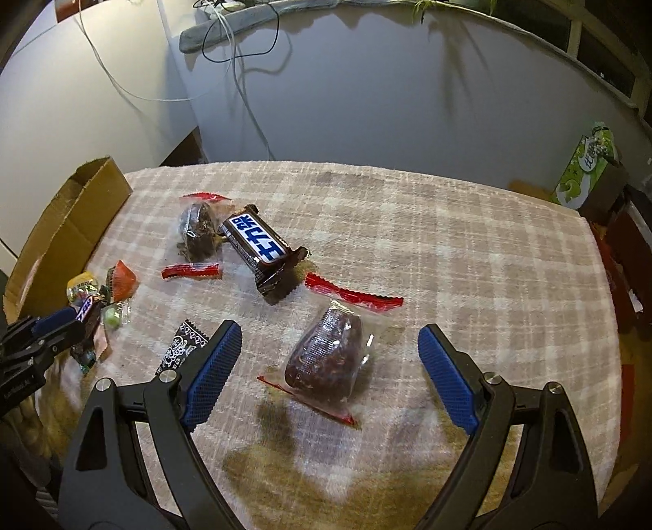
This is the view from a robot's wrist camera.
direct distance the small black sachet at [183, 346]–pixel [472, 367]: 164 millimeters
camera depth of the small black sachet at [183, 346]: 140 millimeters
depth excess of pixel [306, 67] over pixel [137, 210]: 228 millimeters
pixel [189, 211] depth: 183 millimeters
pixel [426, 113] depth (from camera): 496 millimeters
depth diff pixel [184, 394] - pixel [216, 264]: -115 millimeters
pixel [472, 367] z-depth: 75 millimeters
